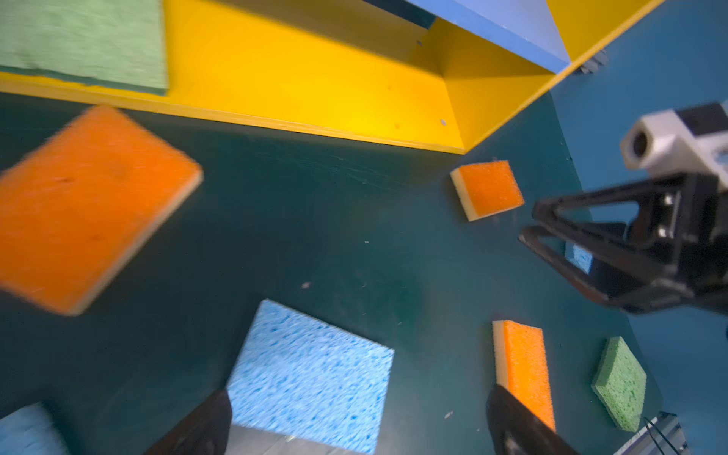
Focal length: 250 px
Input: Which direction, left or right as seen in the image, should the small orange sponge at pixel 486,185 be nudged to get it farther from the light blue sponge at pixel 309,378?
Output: right
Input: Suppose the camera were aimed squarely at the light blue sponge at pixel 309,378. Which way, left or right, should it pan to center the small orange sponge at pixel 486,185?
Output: right
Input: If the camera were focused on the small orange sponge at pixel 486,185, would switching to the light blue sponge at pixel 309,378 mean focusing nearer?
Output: yes
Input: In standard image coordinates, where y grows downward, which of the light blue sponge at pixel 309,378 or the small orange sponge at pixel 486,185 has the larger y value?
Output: the light blue sponge
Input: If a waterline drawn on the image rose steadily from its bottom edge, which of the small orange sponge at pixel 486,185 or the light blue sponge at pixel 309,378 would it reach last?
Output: the small orange sponge
